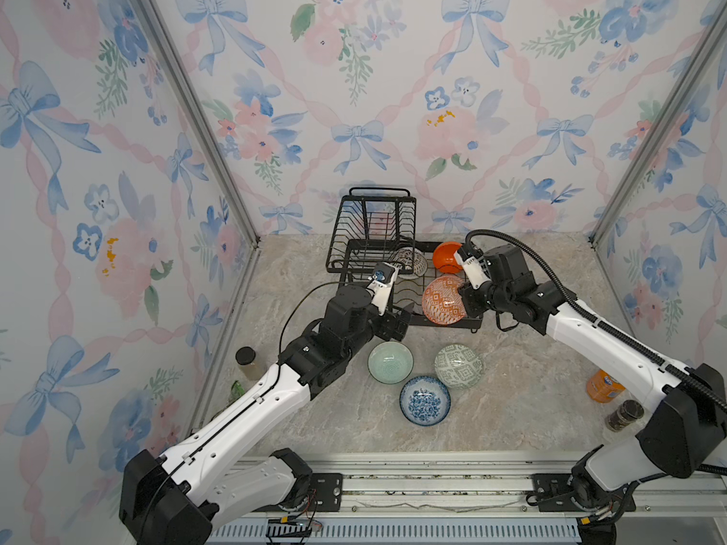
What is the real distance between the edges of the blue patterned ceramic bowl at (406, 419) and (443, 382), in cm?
12.2
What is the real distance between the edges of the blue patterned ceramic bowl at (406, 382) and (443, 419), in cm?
12.0
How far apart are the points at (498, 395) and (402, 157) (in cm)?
69.8
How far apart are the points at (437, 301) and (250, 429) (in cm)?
50.1
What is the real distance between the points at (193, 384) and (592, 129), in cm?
125.4
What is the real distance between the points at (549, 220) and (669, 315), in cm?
45.7
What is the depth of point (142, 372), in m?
0.666
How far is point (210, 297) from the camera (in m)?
0.985
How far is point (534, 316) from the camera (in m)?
0.584
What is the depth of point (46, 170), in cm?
52.4
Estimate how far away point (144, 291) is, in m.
0.733
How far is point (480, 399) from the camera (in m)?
0.888
